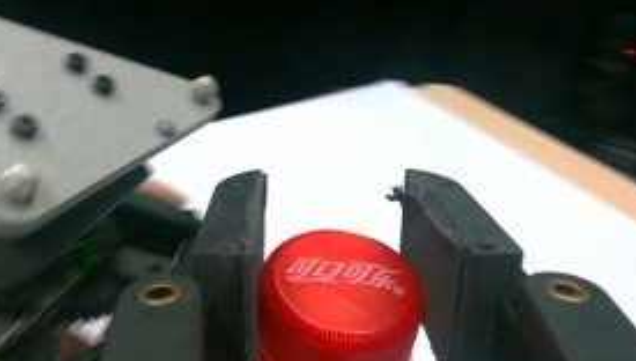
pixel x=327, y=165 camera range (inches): 19
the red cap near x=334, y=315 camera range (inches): 4
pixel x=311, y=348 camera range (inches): 4
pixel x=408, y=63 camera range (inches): 60
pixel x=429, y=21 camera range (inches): 57
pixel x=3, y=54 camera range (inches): 3
